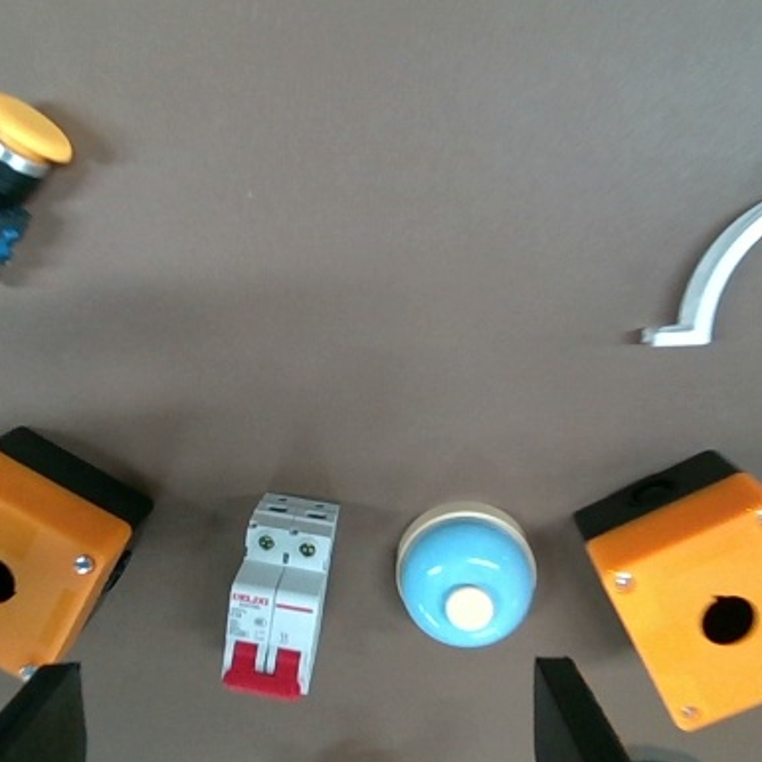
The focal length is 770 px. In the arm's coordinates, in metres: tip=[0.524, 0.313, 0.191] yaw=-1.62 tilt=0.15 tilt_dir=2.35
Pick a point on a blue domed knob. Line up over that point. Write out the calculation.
Blue domed knob: pixel (466, 561)
Where the gripper would land: (373, 431)
Offset right in the image ≈ 0.041 m
Offset up in the image ≈ -0.046 m
Image right, in the arm's axes = (cos(yaw), sin(yaw)) = (cos(-1.62), sin(-1.62)) = (-0.049, -0.999)
Image up, in the arm's axes = (-sin(yaw), cos(yaw)) = (0.999, -0.049)
Move = offset right × image right + offset up × image up = 0.041 × (-0.049, -0.999) + (-0.046) × (0.999, -0.049) = (-0.048, -0.039) m
Goal = tip + move = (0.524, 0.313) + (-0.048, -0.039) = (0.476, 0.274) m
Length of the move = √((-0.048)² + (-0.039)²) = 0.062 m
Lined up already (within 0.02 m)? 0.062 ≥ 0.02, so no
